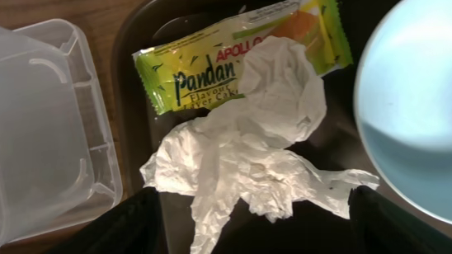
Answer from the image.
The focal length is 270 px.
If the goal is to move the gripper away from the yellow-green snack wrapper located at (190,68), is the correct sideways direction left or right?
right
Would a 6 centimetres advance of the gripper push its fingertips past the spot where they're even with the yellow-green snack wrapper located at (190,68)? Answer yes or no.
no
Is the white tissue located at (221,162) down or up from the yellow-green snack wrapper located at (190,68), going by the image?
down
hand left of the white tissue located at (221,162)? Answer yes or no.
no
